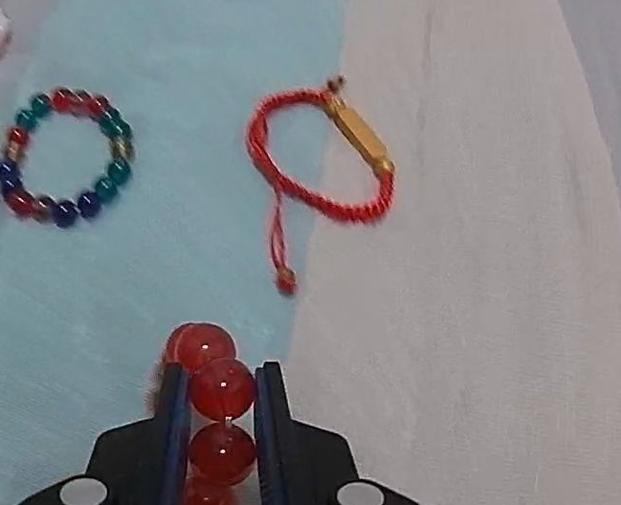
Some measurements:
[INFO] the spot at pixel (213,226) distance to camera: 0.22 meters
[INFO] the spot at pixel (158,338) z distance from camera: 0.20 meters
[INFO] distance from camera to the spot at pixel (22,91): 0.24 meters
[INFO] the spot at pixel (122,103) z distance from camera: 0.24 meters
[INFO] depth separation the spot at pixel (227,461) to the spot at pixel (112,374): 0.08 meters
[INFO] sensor-to-spot at pixel (567,353) distance: 0.22 meters
[INFO] direct distance the spot at pixel (227,461)–the spot at pixel (213,226): 0.12 meters
[INFO] the spot at pixel (112,374) ↔ the spot at pixel (122,103) distance: 0.12 meters
